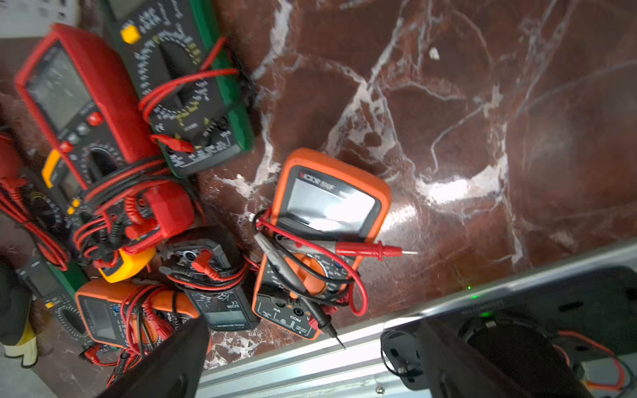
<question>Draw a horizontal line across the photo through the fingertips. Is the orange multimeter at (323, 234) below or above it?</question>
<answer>The orange multimeter at (323, 234) appears above the fingertips in the photo.</answer>
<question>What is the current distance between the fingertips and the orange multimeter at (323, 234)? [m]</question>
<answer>That's about 0.083 metres.</answer>
